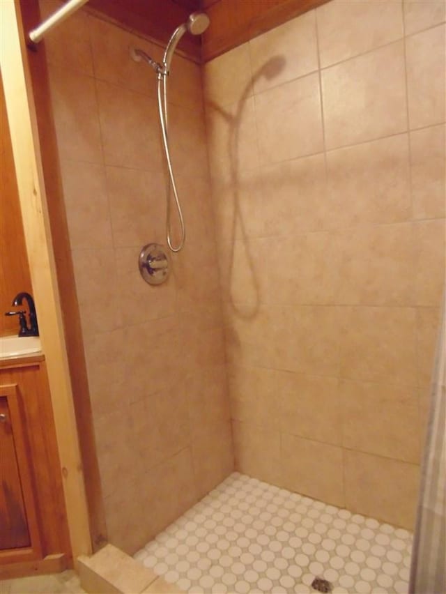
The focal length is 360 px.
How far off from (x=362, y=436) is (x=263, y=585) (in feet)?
2.07

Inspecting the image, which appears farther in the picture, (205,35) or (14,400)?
(205,35)

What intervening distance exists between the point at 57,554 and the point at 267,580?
763 millimetres

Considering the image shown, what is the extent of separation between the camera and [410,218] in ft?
4.10

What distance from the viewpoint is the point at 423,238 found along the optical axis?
1.24 metres

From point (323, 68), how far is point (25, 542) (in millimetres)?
2047

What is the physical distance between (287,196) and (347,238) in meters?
0.31

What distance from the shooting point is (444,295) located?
0.85 m

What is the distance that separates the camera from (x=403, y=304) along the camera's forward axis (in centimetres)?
130

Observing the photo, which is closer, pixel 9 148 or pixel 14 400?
pixel 14 400

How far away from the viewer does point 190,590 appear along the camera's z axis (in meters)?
1.23

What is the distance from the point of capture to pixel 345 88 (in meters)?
1.32

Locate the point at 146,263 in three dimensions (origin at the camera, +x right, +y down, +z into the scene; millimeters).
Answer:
(-303, -134, 1448)

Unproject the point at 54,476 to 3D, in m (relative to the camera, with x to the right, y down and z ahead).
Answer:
(-0.60, 0.64, 1.31)

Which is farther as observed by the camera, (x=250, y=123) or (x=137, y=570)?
(x=250, y=123)

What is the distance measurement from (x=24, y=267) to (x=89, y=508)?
3.38 ft

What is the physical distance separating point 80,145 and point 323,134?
2.91 feet

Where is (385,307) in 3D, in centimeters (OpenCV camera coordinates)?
(60, 4, 134)

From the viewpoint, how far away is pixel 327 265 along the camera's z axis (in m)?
1.45

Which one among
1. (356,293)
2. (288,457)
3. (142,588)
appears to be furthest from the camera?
(288,457)

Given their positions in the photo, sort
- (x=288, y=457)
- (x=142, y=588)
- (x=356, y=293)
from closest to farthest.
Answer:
(x=142, y=588)
(x=356, y=293)
(x=288, y=457)

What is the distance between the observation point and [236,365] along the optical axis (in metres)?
1.81

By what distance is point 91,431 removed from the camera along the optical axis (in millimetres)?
1274
